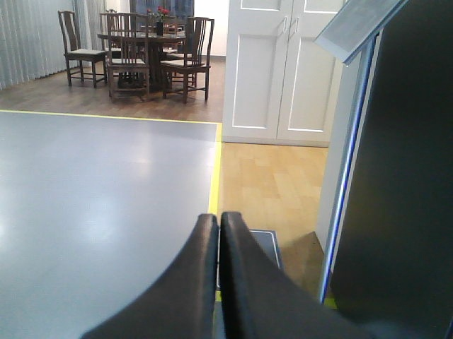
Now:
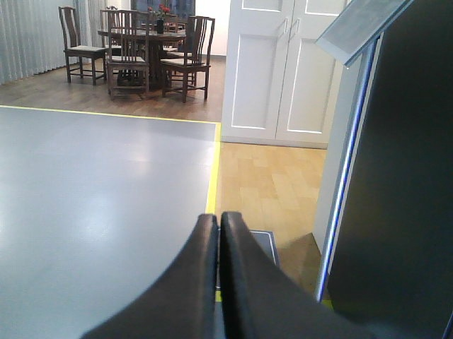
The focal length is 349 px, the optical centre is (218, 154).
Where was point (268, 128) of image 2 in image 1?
[269, 127]
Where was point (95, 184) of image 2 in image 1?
[97, 187]
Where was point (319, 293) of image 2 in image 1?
[322, 292]
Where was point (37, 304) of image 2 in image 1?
[41, 308]
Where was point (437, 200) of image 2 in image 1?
[440, 196]
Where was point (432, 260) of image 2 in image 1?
[436, 257]
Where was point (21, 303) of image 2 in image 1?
[26, 306]
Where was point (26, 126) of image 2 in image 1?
[28, 130]
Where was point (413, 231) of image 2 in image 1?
[416, 228]
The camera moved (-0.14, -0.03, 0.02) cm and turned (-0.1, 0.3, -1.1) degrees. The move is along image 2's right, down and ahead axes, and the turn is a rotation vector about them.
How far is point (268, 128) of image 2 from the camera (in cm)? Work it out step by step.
Same point in image 1: (269, 127)
Lens distortion: small
Without the rotation = (269, 127) rotated by (0.1, -0.3, 1.1) degrees = (268, 127)
Parallax in y = 127 - 128 = -1 px, too small to triangulate
Depth by eye ~ 311.5 cm
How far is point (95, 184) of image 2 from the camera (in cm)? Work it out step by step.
Same point in image 1: (97, 187)
Lens distortion: small
Without the rotation = (97, 187) rotated by (0.1, -0.3, 1.1) degrees = (94, 184)
Parallax in x = 94 - 95 = -1 px, too small to triangulate
Depth by eye ~ 219.6 cm
